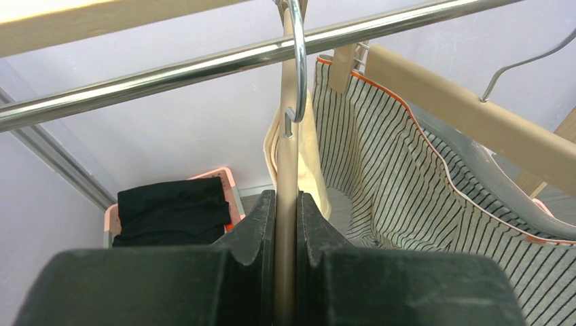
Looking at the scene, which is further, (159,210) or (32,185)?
(159,210)

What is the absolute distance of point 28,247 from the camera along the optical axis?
50.7 cm

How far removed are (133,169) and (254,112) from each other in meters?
0.319

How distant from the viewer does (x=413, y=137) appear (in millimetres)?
258

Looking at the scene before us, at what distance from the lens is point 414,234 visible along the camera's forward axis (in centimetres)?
31.0

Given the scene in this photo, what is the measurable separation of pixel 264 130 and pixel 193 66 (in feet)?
1.699

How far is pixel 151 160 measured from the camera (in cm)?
65.8

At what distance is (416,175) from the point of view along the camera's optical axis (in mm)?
275

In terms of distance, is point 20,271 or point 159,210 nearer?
point 20,271

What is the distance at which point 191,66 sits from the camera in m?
0.121

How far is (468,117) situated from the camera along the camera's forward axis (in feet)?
0.692

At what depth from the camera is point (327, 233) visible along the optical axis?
0.297 feet

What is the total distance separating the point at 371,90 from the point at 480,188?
0.398 feet

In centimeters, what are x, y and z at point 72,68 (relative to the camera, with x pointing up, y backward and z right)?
(15.8, -47.5, -35.3)

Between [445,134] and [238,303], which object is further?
[445,134]

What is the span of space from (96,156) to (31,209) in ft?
0.496

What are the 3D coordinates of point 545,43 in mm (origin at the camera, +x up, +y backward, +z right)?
(235, -564, 500)
